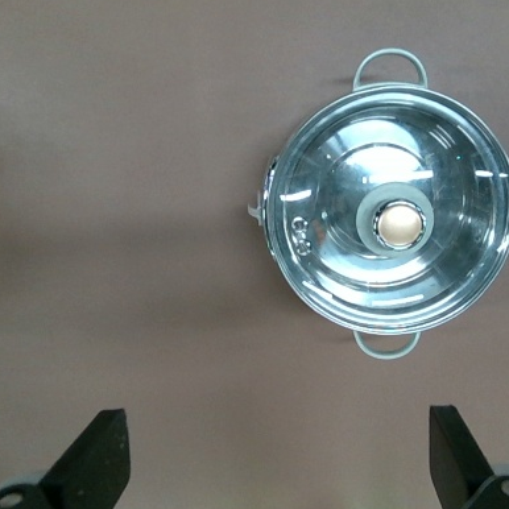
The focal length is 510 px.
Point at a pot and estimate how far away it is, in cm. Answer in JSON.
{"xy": [384, 211], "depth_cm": 43.6}
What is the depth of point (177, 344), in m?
0.65
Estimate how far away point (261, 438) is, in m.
0.68
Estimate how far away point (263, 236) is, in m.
0.63
